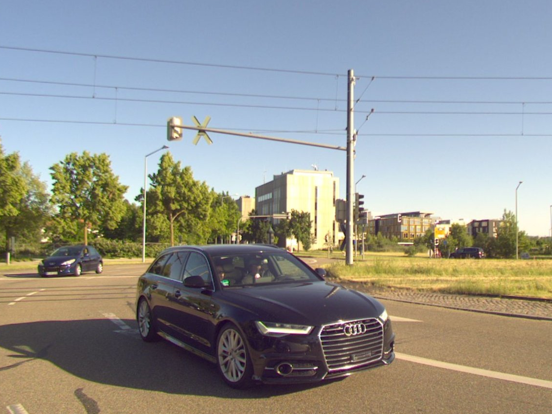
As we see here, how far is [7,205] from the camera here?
32440 millimetres

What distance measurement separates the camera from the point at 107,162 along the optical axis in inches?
1640

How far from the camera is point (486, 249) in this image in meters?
71.6

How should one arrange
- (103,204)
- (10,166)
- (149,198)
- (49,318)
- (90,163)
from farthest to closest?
1. (149,198)
2. (90,163)
3. (103,204)
4. (10,166)
5. (49,318)

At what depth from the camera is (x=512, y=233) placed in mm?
70927

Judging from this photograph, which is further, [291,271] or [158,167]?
[158,167]

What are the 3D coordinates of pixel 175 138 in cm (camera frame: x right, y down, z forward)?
(-405, -271, 2032)

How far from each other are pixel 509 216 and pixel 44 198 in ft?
204

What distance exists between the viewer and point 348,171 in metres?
20.7

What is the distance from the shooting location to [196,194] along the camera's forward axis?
48.8m

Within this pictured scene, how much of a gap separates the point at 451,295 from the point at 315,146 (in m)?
10.2

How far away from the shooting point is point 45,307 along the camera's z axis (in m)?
11.9

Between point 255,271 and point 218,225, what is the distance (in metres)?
66.3

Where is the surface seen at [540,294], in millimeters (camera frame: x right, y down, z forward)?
(6188, 1989, 10841)

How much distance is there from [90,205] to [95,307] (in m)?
30.0

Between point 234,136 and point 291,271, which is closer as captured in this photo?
point 291,271

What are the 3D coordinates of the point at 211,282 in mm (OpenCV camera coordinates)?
(-779, 899, 5981)

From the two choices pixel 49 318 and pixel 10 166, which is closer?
pixel 49 318

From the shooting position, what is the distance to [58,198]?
128 feet

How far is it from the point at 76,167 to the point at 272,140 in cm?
2600

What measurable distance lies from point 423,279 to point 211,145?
32.8ft

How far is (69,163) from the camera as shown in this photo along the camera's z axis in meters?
42.4

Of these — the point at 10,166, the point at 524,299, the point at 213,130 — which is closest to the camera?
the point at 524,299
